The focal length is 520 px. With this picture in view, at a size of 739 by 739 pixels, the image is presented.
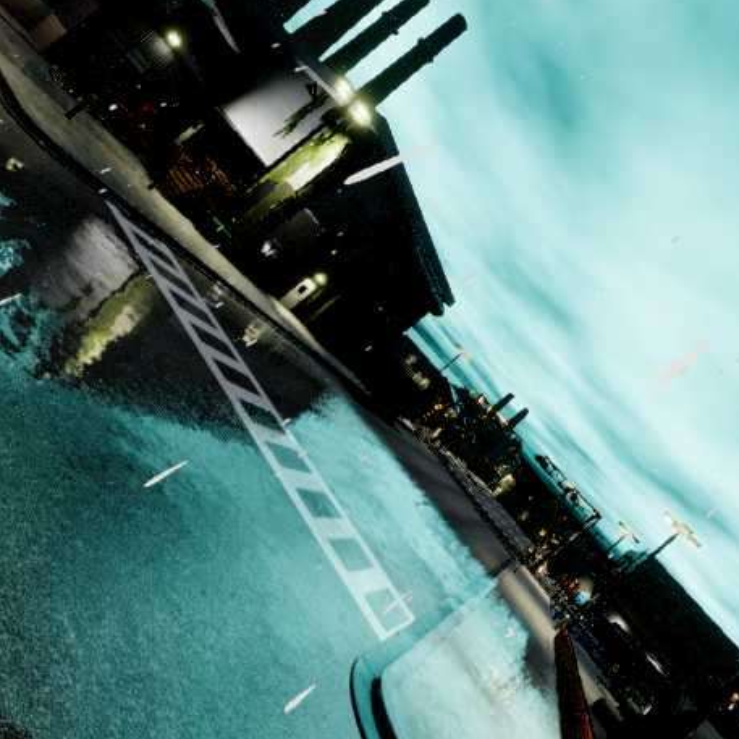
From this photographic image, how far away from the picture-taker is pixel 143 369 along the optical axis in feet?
32.0

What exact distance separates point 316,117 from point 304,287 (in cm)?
1010

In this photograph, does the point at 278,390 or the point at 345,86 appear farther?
the point at 345,86

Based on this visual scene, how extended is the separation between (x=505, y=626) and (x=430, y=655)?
10654 millimetres

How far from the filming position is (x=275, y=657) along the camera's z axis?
689 centimetres

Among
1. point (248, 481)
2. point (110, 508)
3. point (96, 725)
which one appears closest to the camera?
point (96, 725)

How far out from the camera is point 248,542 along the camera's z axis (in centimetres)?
843

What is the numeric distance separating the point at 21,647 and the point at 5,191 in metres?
9.17

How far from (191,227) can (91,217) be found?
11481 mm

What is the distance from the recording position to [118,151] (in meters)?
23.7

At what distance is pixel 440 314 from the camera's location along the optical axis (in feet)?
143

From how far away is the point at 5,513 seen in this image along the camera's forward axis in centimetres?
507

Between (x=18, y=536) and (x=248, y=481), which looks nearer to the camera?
(x=18, y=536)

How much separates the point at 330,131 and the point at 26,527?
25741mm

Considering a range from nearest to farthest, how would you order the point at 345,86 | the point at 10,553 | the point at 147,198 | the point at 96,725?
the point at 96,725 → the point at 10,553 → the point at 147,198 → the point at 345,86

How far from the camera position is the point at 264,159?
1191 inches

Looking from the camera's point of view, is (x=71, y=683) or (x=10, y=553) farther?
(x=10, y=553)

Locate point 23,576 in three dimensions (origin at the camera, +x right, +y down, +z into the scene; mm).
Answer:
(-2925, 1755, 4756)

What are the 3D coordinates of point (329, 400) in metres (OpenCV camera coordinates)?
(-1.79, 1.39, 24.54)

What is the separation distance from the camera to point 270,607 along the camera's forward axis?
7643 mm

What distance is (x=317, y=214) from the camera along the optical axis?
29.2 meters

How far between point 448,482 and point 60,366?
1730 inches

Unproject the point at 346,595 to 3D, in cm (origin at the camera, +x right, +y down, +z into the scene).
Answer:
(-39, 432, 1015)
